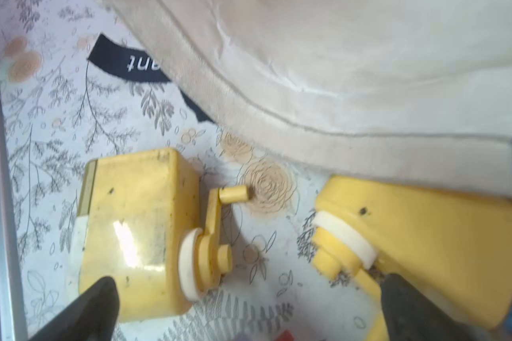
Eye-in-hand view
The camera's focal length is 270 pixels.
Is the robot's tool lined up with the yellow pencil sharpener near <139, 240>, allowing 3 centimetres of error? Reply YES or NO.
NO.
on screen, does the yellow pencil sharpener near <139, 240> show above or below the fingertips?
Above.
